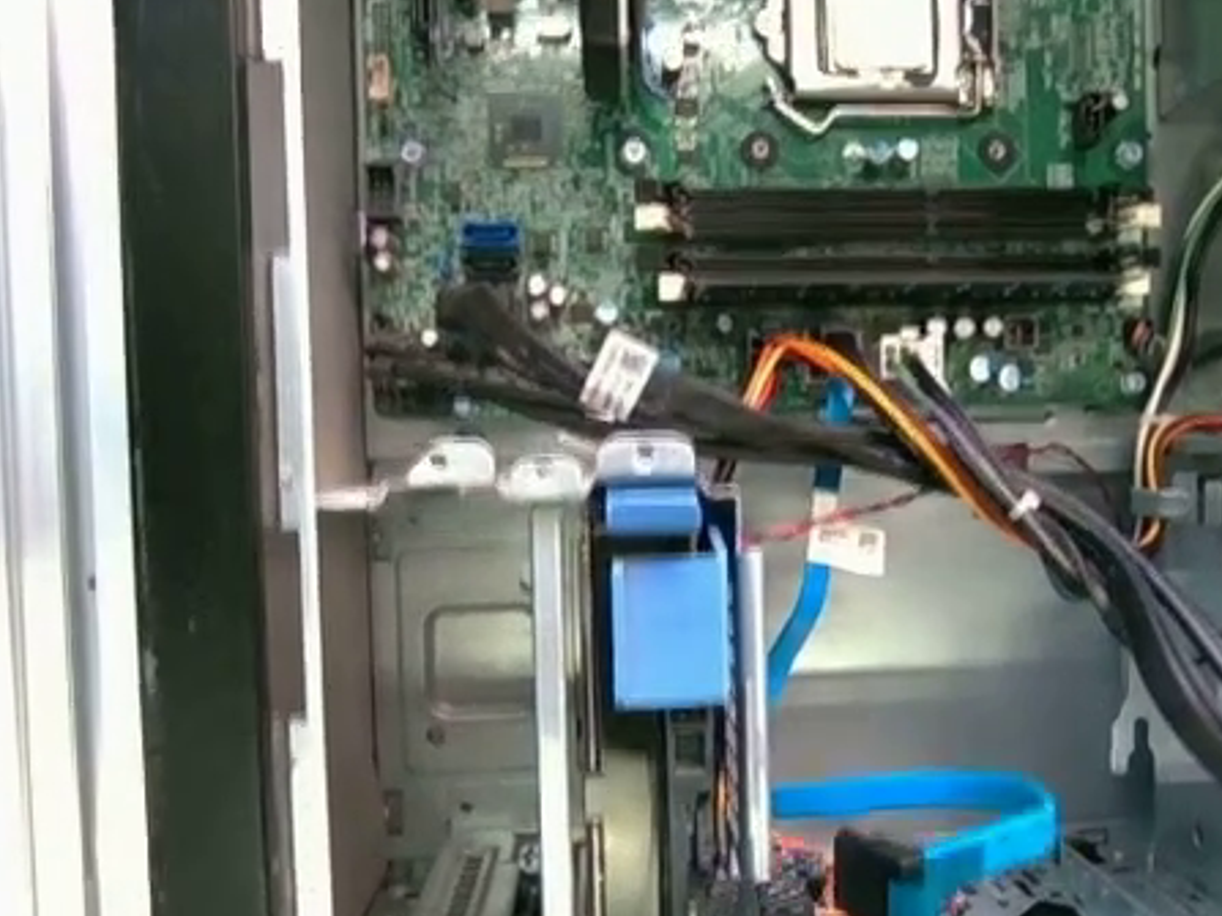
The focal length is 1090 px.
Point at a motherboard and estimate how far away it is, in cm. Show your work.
Location: (714, 91)
Edge pixels: (364, 123), (1146, 123)
Span in the image = 1146 - 364 = 782 px
Actual span: about 24.3 cm
Distance = focal length * actual span / span in the image = 1090 * 24.3 / 782 = 33.9 cm
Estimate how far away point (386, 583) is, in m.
0.341
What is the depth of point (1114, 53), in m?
0.341
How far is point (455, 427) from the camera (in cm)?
33.4
